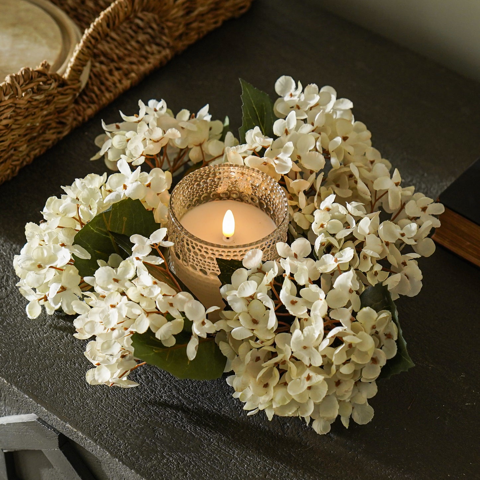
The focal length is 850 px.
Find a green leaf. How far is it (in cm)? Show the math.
Pixel: (178, 355)
Edges: (132, 345), (224, 366)
Apparent size = sqrt((224 - 132)^2 + (366 - 345)^2) = 94 px
Actual size: about 7.1 cm
Depth = focal length * actual size / apparent size = 850 * 7.1 / 94 = 64.2 cm
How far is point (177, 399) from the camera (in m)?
0.714
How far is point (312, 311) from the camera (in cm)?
60.6
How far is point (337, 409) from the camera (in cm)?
63.3
